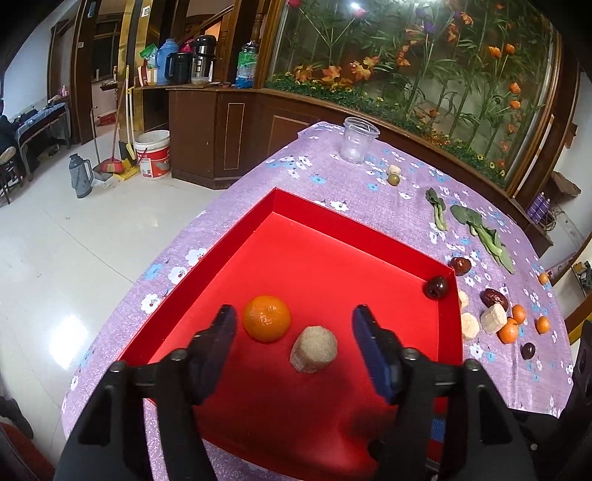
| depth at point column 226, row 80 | 110.1 cm |
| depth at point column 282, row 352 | 15.6 cm |
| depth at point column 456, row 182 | 57.3 cm |
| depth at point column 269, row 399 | 12.9 cm |
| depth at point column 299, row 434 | 11.4 cm |
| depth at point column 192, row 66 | 103.3 cm |
